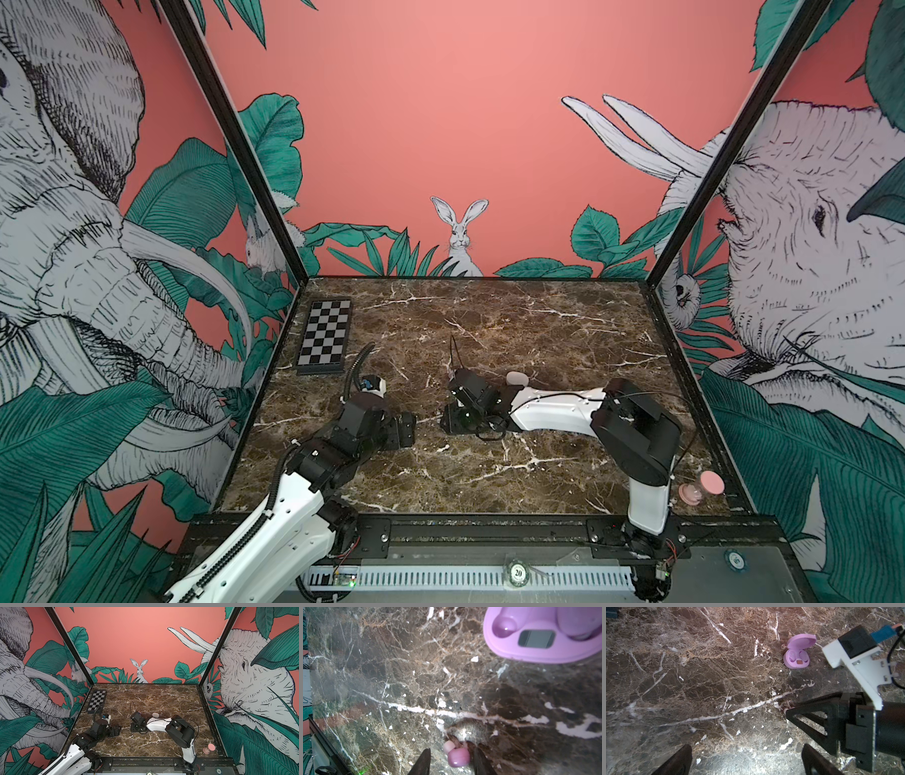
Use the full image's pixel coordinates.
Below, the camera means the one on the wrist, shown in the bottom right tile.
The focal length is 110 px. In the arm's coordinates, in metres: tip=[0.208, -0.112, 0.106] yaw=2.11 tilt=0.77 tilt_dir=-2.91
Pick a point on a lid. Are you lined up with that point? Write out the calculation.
Lid: at (801, 641)
Going straight down, the gripper lands at: (727, 735)
Offset right in the picture ≈ 0.133 m
Offset up in the picture ≈ 0.159 m
Picture right, in the arm's axes = (cos(yaw), sin(yaw)) = (cos(2.11), sin(2.11)) = (-0.513, 0.858)
Picture up, in the arm's axes = (-sin(yaw), cos(yaw)) = (-0.858, -0.513)
Move = offset right × picture right + offset up × picture up = 0.133 × (-0.513, 0.858) + 0.159 × (-0.858, -0.513) = (-0.205, 0.033) m
Target = tip + move = (0.208, -0.112) + (-0.205, 0.033) = (0.003, -0.079) m
Length of the move = √((-0.205)² + 0.033²) = 0.208 m
Lined up (within 0.02 m)? 0.208 ≥ 0.02, so no
